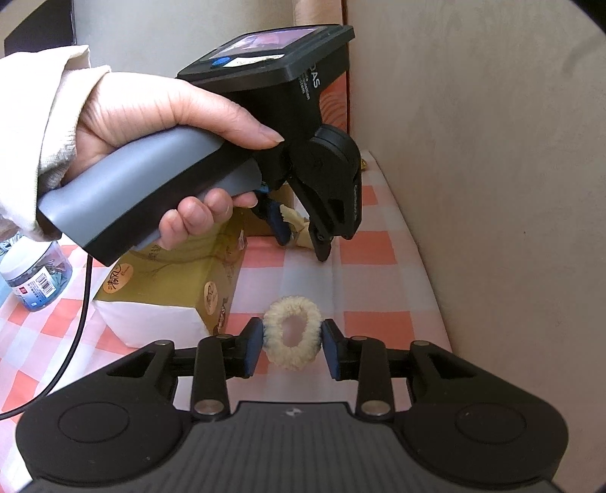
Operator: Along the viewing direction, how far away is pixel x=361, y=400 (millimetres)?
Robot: About 59 mm.
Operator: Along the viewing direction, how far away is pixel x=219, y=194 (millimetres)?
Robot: About 139 mm.
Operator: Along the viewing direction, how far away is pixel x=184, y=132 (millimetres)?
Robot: About 110 mm.
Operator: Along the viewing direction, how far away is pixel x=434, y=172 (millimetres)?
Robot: About 230 mm.
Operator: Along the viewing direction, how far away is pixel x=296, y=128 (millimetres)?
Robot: About 133 mm.
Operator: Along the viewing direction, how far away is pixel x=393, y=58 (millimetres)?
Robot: About 296 mm.
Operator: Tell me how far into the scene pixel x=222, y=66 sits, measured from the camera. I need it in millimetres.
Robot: About 105 mm.
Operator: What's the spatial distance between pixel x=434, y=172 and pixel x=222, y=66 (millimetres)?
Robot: About 207 mm.
